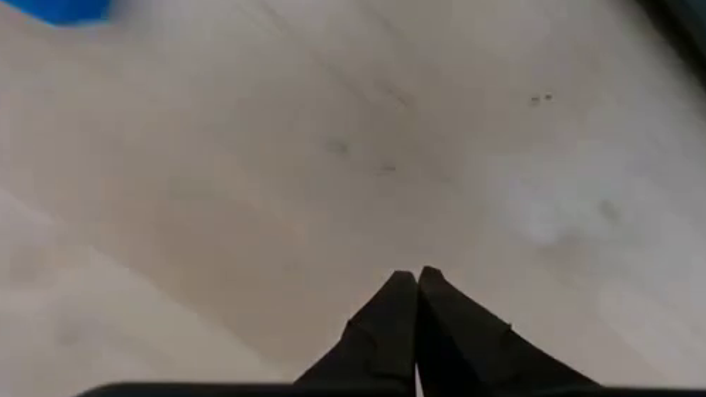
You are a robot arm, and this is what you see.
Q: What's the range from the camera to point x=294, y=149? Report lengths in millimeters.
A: 130
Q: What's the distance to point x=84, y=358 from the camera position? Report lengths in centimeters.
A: 17
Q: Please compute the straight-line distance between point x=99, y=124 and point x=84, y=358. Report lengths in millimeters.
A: 95
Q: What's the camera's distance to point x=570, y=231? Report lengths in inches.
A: 5
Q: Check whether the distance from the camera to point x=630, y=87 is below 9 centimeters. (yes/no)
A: No.
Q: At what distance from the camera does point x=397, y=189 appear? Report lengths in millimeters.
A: 133
